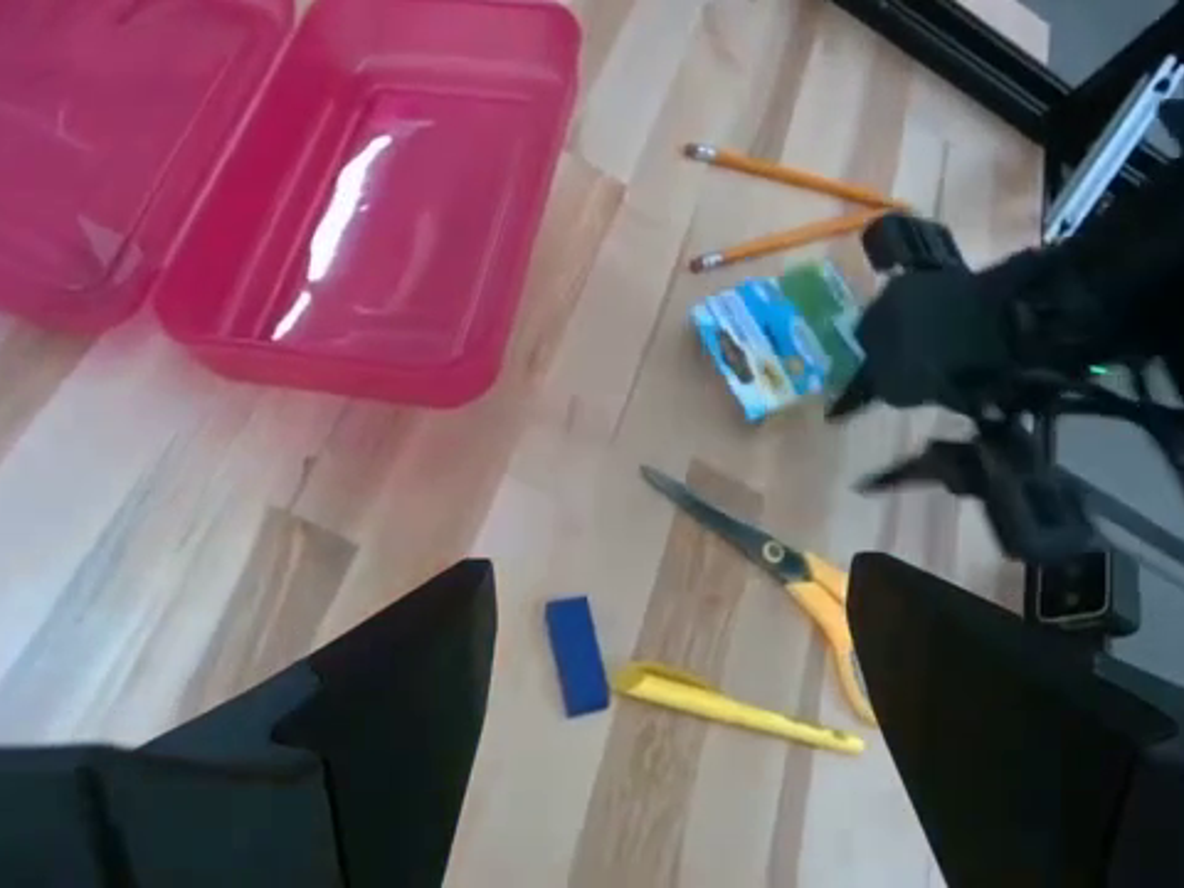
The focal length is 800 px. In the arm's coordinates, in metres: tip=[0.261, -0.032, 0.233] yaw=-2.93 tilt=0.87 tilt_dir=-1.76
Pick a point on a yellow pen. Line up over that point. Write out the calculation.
Yellow pen: pixel (649, 682)
Going straight down, the gripper lands at: (363, 739)
Error right in the picture ≈ 0.122 m
Error up in the picture ≈ 0.028 m
Picture right, in the arm's axes = (cos(yaw), sin(yaw)) = (cos(-2.93), sin(-2.93)) = (-0.978, -0.210)
Picture up, in the arm's axes = (-sin(yaw), cos(yaw)) = (0.210, -0.978)
Move = error right × picture right + error up × picture up = 0.122 × (-0.978, -0.210) + 0.028 × (0.210, -0.978) = (-0.113, -0.053) m
Goal = tip + move = (0.261, -0.032) + (-0.113, -0.053) = (0.148, -0.085) m
Length of the move = √((-0.113)² + (-0.053)²) = 0.125 m
Lined up before the move (within 0.02 m)? 0.125 ≥ 0.02, so no
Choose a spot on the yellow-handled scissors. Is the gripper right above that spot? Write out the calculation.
Yellow-handled scissors: pixel (810, 575)
Going straight down, the gripper lands at: (363, 739)
Error right in the picture ≈ 0.217 m
Error up in the picture ≈ 0.088 m
Picture right, in the arm's axes = (cos(yaw), sin(yaw)) = (cos(-2.93), sin(-2.93)) = (-0.978, -0.210)
Picture up, in the arm's axes = (-sin(yaw), cos(yaw)) = (0.210, -0.978)
Move = error right × picture right + error up × picture up = 0.217 × (-0.978, -0.210) + 0.088 × (0.210, -0.978) = (-0.194, -0.132) m
Goal = tip + move = (0.261, -0.032) + (-0.194, -0.132) = (0.067, -0.164) m
Length of the move = √((-0.194)² + (-0.132)²) = 0.235 m
Lined up (within 0.02 m)? 0.235 ≥ 0.02, so no
